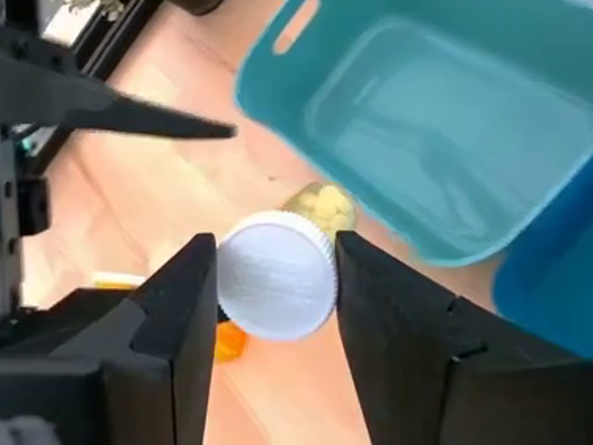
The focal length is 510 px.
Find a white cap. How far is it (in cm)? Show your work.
Position in the image: (277, 282)
Edge pixels: (277, 212), (277, 339)
Apparent size = 339 - 212 = 127 px
Real size: about 2.6 cm
Depth = focal length * real size / apparent size = 510 * 2.6 / 127 = 10.4 cm
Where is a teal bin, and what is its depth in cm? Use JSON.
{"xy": [448, 79], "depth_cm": 34.0}
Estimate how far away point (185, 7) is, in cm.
50.1
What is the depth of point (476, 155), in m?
0.316
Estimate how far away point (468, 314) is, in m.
0.068
